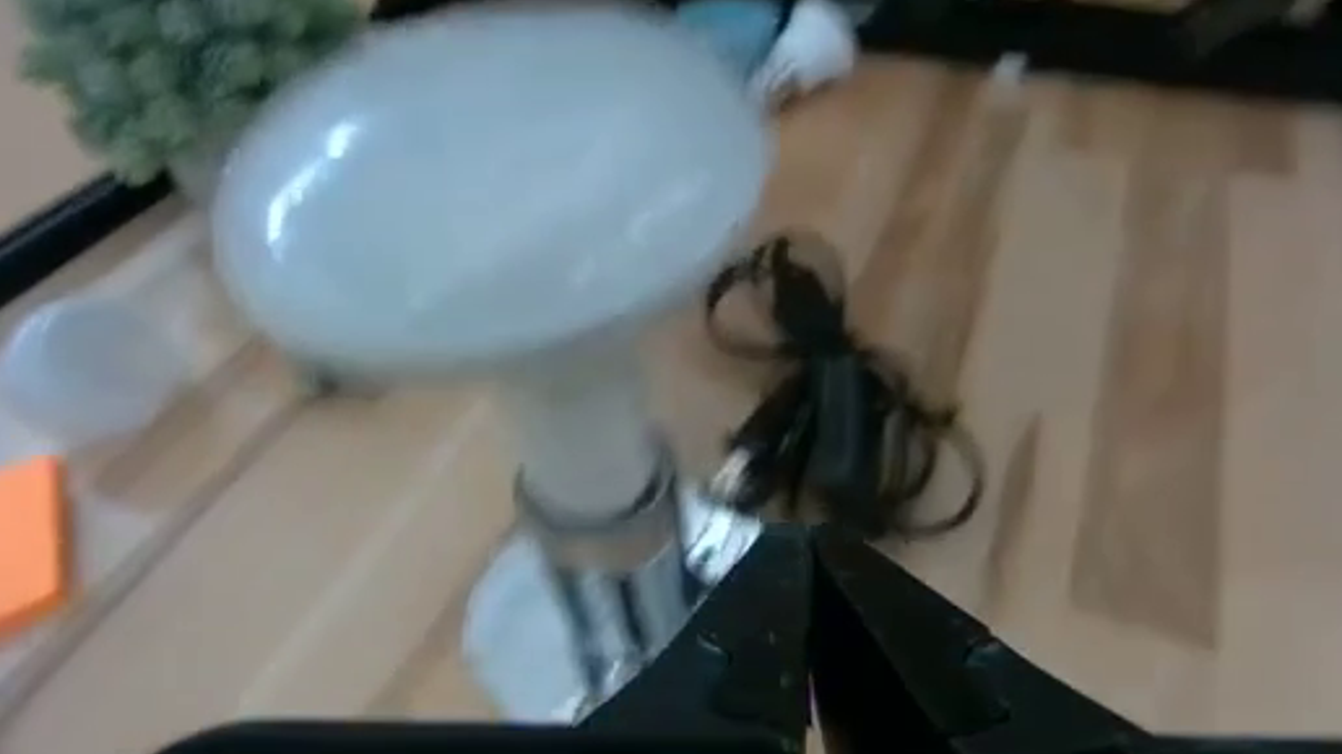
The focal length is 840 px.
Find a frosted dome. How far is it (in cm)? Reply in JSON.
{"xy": [492, 185], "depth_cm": 14.0}
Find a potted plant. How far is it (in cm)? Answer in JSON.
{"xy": [172, 22], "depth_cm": 35.0}
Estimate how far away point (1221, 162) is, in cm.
41.7
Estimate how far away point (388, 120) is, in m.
0.145
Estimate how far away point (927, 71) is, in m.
0.501
